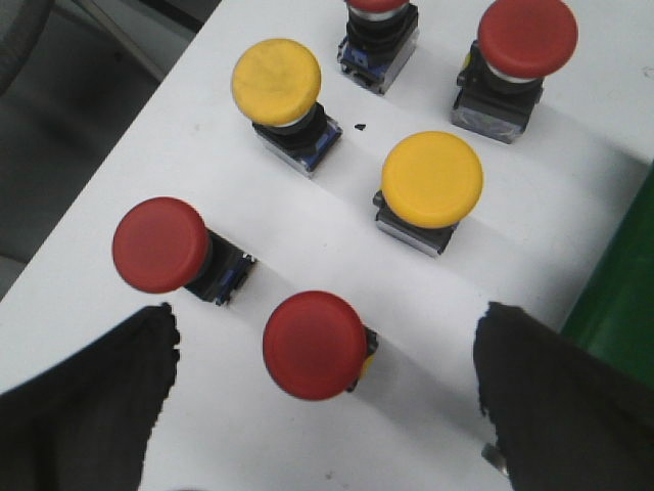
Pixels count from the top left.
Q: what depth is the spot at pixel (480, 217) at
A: 27.1 centimetres
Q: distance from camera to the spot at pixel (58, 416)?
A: 7.0 centimetres
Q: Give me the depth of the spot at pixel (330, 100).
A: 29.2 centimetres
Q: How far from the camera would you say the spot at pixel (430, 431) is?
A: 25.1 centimetres
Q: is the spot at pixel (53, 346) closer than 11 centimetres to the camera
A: no
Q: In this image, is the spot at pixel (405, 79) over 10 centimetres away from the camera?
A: yes
